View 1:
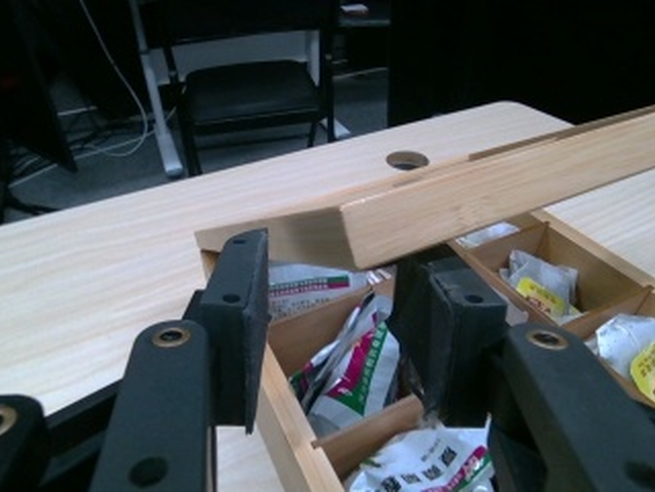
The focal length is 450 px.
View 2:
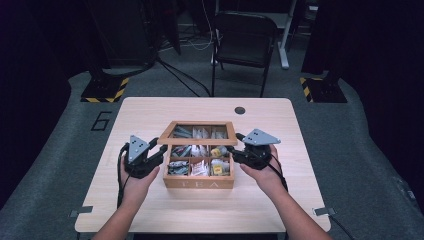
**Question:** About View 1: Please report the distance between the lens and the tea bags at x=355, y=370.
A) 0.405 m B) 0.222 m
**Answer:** B

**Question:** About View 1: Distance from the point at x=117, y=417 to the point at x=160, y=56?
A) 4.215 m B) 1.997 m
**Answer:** B

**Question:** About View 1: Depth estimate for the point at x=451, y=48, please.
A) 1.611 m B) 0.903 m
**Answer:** A

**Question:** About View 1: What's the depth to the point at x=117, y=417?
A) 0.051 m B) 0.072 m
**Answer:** A

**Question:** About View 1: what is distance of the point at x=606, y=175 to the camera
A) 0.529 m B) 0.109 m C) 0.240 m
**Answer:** B

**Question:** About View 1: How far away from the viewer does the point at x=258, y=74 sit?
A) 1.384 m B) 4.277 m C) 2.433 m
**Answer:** A

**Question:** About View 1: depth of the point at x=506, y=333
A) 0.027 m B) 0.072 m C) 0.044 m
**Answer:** B

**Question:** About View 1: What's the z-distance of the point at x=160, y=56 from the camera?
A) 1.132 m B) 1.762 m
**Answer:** B

